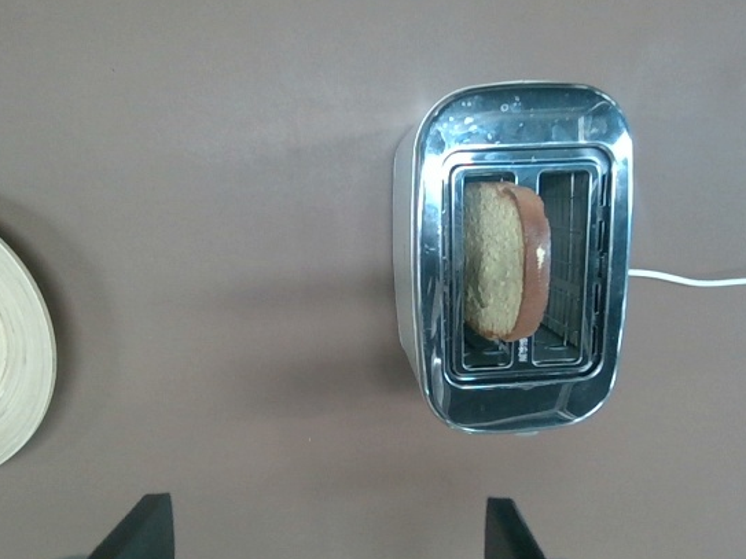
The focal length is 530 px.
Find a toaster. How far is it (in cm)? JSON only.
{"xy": [518, 122], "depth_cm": 35.2}
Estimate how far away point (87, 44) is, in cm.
49.4
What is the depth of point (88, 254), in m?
0.54
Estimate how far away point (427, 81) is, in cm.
51.5
